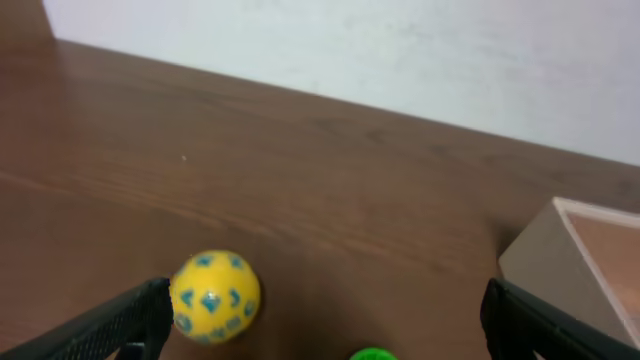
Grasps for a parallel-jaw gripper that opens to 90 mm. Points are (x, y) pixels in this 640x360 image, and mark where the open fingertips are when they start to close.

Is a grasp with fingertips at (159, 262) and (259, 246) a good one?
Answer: No

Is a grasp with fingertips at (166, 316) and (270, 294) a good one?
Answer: Yes

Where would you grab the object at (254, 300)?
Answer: [[160, 309], [272, 291]]

